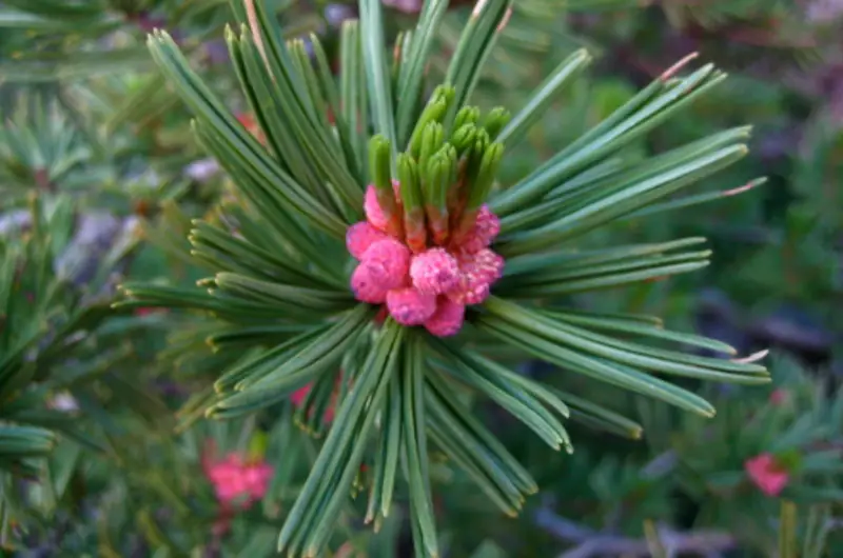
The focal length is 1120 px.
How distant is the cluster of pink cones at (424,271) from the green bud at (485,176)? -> 2.2 cm
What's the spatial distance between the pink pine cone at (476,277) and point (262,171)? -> 4.7 cm
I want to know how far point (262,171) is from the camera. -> 21.1 cm
